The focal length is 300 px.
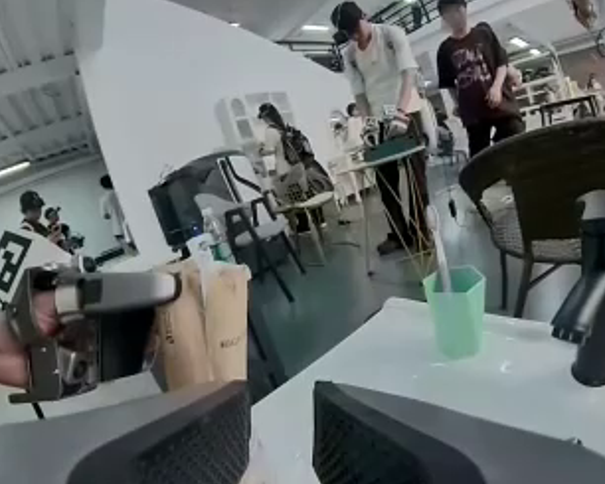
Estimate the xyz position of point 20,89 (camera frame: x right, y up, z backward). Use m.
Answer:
(-2.558, 1.400, -1.925)

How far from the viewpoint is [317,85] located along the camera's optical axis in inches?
156.31

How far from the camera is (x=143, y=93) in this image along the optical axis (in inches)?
98.20

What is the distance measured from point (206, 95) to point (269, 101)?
833 millimetres

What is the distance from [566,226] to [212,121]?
3152 millimetres

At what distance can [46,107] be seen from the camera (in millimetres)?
2739

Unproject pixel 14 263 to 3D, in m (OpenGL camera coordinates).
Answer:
(-0.251, -0.020, -0.200)

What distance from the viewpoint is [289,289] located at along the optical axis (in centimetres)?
195.2

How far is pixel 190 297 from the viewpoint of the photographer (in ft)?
0.78

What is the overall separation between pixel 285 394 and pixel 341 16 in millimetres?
1747

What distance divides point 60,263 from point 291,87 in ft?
13.23

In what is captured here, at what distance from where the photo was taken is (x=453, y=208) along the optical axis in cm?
241.4

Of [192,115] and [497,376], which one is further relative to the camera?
[192,115]

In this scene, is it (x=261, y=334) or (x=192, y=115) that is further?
(x=192, y=115)

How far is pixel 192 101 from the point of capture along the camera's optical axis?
285.8cm

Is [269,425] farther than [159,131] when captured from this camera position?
No

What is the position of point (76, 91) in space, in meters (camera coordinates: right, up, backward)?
(-2.643, 1.776, -2.782)

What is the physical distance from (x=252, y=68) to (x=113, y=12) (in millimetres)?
1696

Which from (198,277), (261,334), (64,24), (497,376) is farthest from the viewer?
(64,24)

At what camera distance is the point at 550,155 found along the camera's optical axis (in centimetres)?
49.5

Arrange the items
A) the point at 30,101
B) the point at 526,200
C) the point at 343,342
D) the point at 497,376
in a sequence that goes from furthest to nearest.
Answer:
the point at 30,101
the point at 526,200
the point at 343,342
the point at 497,376

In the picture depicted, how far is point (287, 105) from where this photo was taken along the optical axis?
361.6cm

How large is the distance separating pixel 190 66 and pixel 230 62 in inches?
20.54
